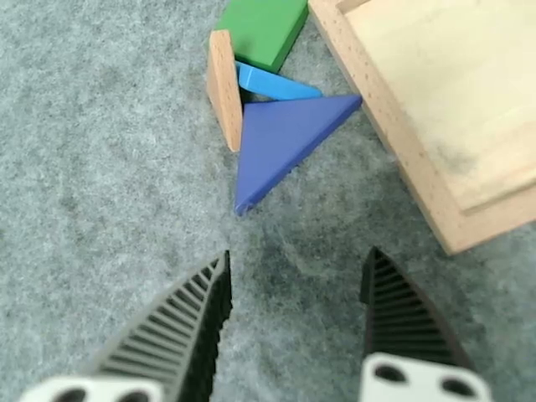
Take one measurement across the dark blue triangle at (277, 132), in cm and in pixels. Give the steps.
Real size ~ 3.0 cm
Endpoints: (250, 103), (302, 159)
Size in pixels = sqrt((302 - 250)**2 + (159 - 103)**2) = 76 px
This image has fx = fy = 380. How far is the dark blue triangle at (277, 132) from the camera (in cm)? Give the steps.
Distance from the camera = focal length * real size / size in pixels = 380 * 3.0 / 76 = 15.0 cm
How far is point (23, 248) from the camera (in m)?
0.161
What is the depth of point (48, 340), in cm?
15.1
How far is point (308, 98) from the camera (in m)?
0.144
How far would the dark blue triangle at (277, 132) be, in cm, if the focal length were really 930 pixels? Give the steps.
Distance from the camera = focal length * real size / size in pixels = 930 * 3.0 / 76 = 36.7 cm
